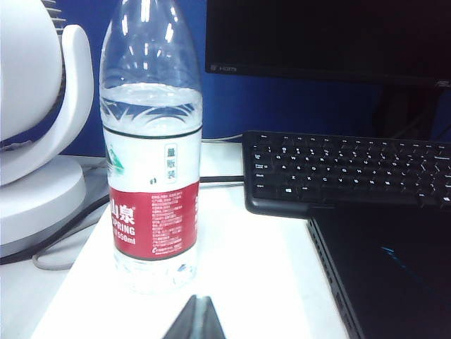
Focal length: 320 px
### Determine if the end effector, advanced 15 inches along its pointing direction, would still be short of the white fan near (43, 190). Write 1 for yes and 0 for no.
0

### What's the depth to the separate black keyboard near (297, 173)?
15.1 inches

### What's the approach-axis offset to the laptop near (385, 258) from the fingertips?
5.5 inches

### Lateral shift needed to align the end effector with the laptop near (385, 258)?
5.5 inches right

### is the white fan near (43, 190) more right than the gripper fingers
Write 1 for yes and 0 for no.
0

### distance left right from fingers to the separate black keyboard near (297, 173)?
3.4 inches right

